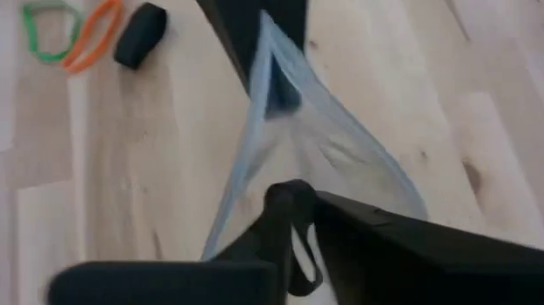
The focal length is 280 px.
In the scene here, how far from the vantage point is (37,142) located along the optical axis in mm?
233

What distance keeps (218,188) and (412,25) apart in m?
0.23

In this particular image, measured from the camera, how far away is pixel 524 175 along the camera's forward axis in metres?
0.22

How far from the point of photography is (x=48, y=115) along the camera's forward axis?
0.24 metres

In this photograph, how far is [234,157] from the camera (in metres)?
0.23

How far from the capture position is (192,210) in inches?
8.63

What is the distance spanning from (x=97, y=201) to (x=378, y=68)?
258 mm

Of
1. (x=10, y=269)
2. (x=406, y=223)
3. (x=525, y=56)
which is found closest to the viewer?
(x=406, y=223)

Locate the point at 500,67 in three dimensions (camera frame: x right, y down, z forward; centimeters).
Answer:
(20.3, -7.6, 24.6)

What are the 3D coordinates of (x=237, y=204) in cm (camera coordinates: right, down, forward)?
(-2.7, 4.1, 22.0)

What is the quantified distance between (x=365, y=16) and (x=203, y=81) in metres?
0.16

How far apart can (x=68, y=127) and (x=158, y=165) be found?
0.283 feet

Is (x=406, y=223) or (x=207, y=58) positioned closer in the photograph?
(x=406, y=223)

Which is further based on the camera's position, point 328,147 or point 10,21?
point 10,21

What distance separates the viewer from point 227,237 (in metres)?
0.21

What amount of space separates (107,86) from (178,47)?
70 millimetres

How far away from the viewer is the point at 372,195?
21.1 cm

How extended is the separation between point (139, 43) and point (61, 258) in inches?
7.06

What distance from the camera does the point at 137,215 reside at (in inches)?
8.62

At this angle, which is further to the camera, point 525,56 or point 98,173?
point 525,56

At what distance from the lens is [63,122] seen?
0.24 metres

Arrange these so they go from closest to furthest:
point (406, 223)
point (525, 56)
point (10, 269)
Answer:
point (406, 223)
point (10, 269)
point (525, 56)

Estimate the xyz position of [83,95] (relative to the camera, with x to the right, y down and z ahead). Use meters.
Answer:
(-0.163, -0.050, 0.243)
